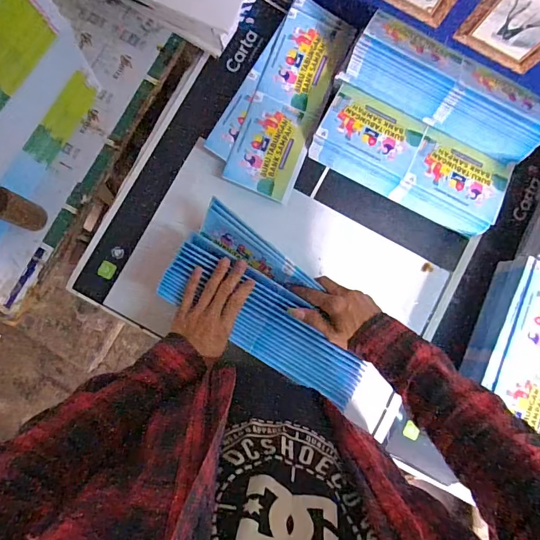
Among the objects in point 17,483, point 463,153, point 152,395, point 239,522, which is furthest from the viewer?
point 463,153

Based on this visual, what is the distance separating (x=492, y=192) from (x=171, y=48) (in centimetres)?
57.4

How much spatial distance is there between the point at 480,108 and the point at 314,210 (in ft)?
0.940

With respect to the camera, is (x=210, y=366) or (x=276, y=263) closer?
(x=210, y=366)

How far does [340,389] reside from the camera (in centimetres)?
54.9

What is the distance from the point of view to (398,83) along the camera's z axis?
631 millimetres

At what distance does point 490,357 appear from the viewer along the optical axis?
24.00 inches

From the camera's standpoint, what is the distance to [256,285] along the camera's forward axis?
55.1cm

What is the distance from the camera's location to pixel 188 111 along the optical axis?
27.00 inches

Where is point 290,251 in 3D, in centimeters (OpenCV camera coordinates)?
(3.4, -3.1, 67.2)

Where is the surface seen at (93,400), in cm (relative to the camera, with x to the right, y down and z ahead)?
(-19.1, 14.1, 42.9)

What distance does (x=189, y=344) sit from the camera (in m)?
0.513

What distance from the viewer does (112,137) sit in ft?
2.134

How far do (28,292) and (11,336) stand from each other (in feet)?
3.278

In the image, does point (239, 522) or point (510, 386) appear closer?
point (239, 522)

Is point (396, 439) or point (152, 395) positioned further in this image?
point (396, 439)

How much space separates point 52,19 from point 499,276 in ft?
2.425

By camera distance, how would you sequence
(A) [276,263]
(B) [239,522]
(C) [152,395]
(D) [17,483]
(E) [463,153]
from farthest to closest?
(E) [463,153]
(A) [276,263]
(C) [152,395]
(D) [17,483]
(B) [239,522]

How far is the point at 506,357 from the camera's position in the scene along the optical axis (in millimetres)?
603

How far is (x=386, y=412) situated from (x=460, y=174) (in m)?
0.400

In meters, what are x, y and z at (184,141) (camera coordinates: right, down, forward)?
(-0.147, -0.219, 0.677)

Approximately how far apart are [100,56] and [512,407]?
0.840 metres

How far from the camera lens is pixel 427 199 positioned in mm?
648
